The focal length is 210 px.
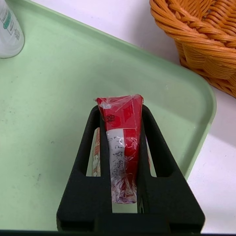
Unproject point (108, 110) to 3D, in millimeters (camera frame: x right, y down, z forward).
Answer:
(-5, -4, 116)

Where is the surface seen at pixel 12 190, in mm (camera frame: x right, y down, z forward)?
(-93, 64, 180)

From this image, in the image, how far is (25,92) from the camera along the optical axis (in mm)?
214

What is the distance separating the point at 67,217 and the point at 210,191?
0.16 meters

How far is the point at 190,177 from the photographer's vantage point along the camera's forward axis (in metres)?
0.20

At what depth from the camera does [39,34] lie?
0.24m

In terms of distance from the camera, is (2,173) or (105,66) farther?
(105,66)

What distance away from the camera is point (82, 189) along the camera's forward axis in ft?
0.26

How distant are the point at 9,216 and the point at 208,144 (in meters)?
0.19

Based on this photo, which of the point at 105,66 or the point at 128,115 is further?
the point at 105,66

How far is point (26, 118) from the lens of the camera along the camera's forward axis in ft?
0.67

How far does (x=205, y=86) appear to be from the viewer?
0.21 metres

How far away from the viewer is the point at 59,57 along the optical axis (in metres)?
0.23

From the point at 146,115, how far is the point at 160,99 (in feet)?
0.30

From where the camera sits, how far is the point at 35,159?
191 millimetres

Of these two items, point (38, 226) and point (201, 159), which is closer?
point (38, 226)

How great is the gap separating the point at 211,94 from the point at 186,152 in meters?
0.06
